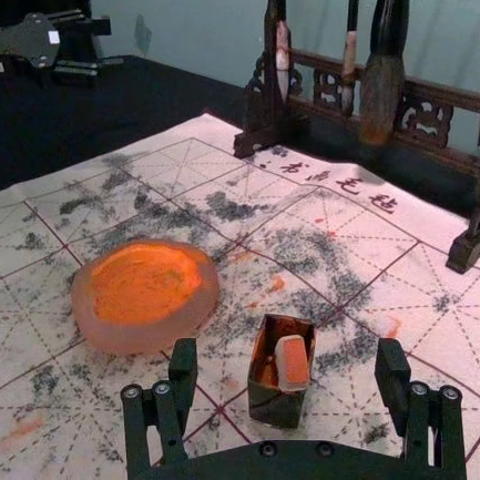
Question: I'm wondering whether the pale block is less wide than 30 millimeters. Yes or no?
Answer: Yes

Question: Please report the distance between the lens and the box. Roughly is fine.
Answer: 199 millimeters

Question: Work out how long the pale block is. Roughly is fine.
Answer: 23 millimeters

